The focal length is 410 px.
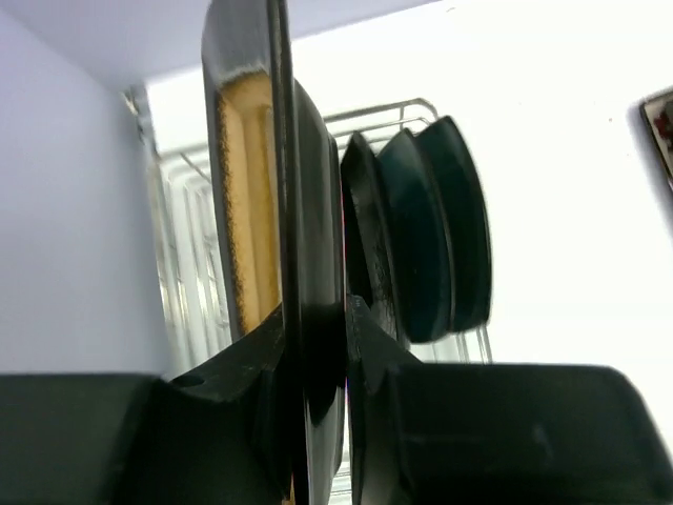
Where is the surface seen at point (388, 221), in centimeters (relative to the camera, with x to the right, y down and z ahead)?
(3.5, -2.6, 29.6)

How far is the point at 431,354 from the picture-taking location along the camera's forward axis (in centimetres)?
48.4

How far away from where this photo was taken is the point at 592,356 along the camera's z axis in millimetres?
468

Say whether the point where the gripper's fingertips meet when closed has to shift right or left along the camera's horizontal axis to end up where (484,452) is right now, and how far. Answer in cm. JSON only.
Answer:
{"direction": "right", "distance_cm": 1.7}

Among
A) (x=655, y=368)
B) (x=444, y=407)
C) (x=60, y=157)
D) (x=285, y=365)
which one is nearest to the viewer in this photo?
(x=444, y=407)

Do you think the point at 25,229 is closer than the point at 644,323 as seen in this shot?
Yes

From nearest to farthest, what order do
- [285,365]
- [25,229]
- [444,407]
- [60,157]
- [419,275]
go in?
1. [444,407]
2. [285,365]
3. [419,275]
4. [25,229]
5. [60,157]

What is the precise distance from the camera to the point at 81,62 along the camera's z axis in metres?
0.470

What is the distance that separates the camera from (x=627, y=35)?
0.487 metres

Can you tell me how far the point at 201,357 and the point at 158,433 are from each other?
510mm

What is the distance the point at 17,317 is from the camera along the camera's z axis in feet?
1.053

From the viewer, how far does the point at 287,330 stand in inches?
3.97

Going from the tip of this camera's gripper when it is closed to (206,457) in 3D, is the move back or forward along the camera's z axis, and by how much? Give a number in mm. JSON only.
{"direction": "back", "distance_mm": 100}

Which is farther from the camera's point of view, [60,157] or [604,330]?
[604,330]

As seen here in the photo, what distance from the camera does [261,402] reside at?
66 millimetres

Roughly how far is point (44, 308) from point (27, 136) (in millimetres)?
159

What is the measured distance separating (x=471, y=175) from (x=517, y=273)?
0.223 metres

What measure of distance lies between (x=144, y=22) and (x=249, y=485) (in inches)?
20.26

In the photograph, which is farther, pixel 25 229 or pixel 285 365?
pixel 25 229

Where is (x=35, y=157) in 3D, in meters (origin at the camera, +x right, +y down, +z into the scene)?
(-0.279, -0.092, 0.373)

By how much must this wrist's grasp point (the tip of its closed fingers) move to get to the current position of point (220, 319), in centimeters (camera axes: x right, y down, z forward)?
(-14.2, 6.0, 36.1)

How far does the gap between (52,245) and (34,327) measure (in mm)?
79

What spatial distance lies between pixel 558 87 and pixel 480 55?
103 mm

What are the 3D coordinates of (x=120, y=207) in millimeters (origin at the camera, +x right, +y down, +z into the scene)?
(-261, -60, 486)

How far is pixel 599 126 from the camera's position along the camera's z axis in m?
0.484

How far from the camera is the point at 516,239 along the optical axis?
0.487 metres

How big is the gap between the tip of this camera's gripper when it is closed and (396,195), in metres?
0.181
